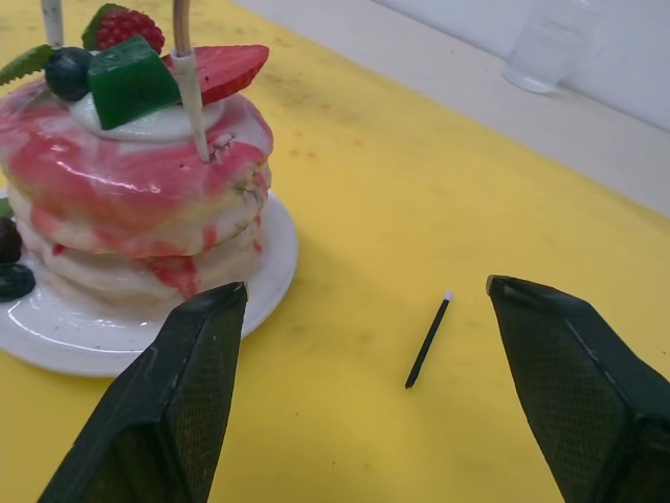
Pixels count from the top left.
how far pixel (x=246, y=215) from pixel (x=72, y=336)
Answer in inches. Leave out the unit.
2.6
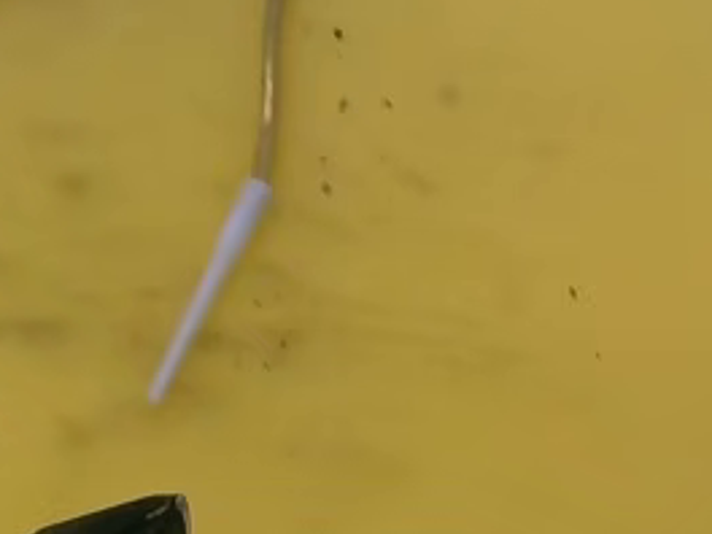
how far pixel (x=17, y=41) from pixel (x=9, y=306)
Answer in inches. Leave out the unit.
2.1
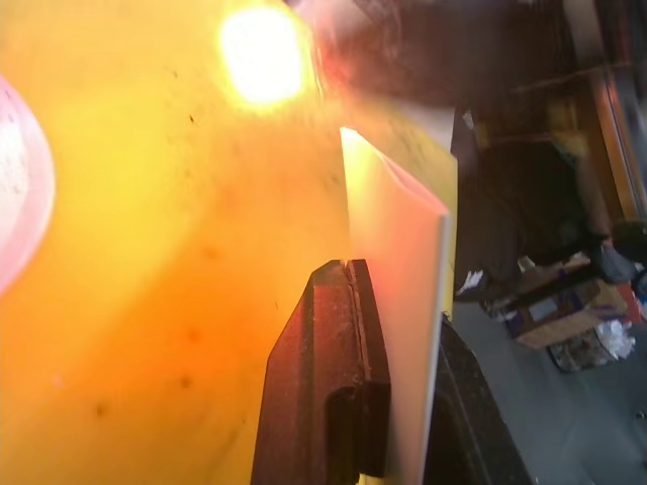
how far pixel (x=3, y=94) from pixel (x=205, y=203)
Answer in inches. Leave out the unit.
2.7
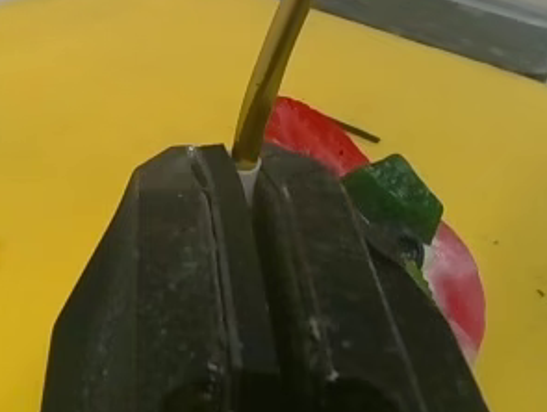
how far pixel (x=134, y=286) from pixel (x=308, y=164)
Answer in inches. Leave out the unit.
1.1
